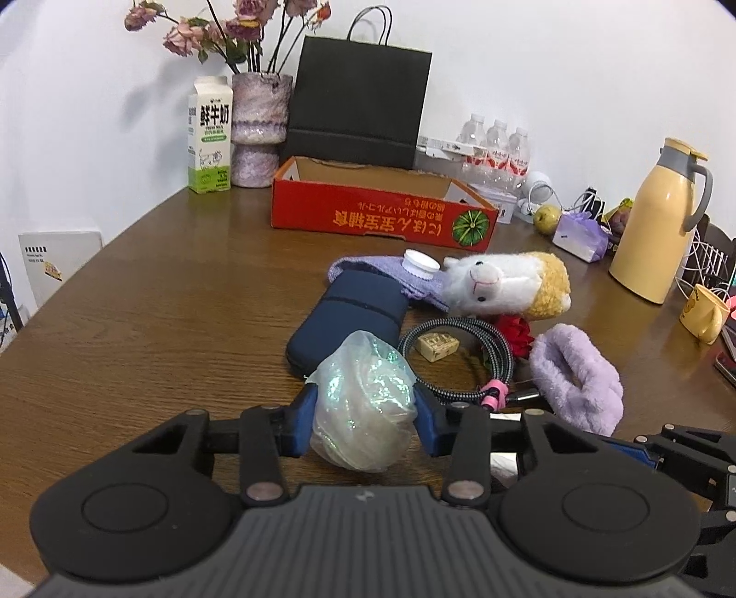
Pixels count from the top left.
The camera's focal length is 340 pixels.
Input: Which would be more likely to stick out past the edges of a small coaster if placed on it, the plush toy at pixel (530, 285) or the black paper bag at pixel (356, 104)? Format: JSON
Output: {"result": "the black paper bag"}
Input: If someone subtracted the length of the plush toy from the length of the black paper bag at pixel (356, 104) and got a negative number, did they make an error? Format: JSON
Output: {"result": "yes"}
